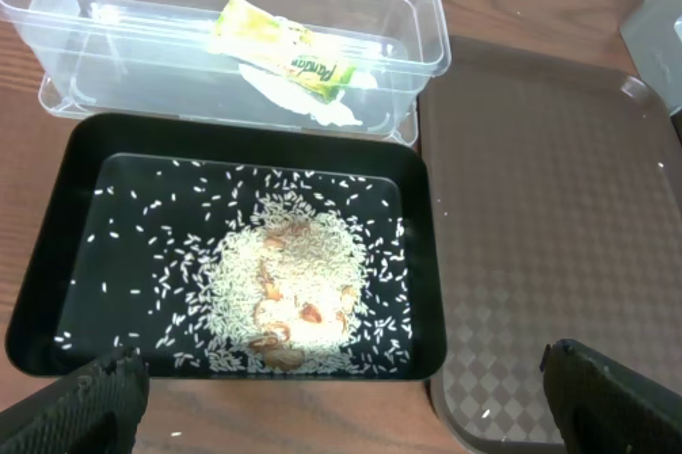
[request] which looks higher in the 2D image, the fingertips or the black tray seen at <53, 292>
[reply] The black tray seen at <53, 292>
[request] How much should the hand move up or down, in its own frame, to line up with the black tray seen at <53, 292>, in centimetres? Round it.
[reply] Down 10 cm
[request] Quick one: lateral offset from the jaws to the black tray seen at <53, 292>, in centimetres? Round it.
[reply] Left 19 cm
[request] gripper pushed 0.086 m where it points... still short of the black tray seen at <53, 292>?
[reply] Yes
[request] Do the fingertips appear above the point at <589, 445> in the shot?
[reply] Yes
